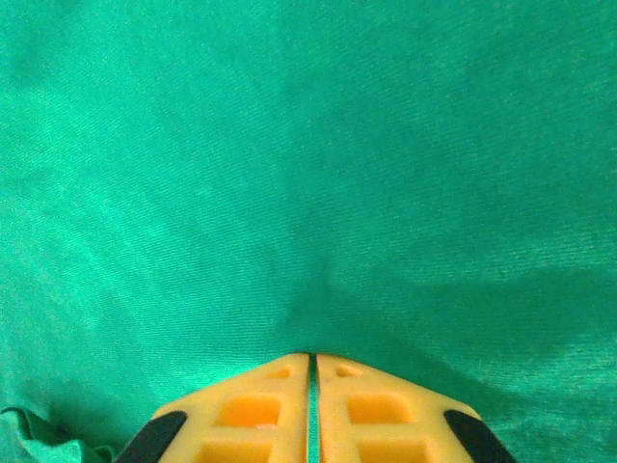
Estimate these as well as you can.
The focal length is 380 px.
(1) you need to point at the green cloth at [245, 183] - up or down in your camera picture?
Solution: Up
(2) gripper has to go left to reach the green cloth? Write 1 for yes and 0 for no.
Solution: 1
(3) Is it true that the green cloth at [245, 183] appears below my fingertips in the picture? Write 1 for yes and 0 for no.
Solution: 0
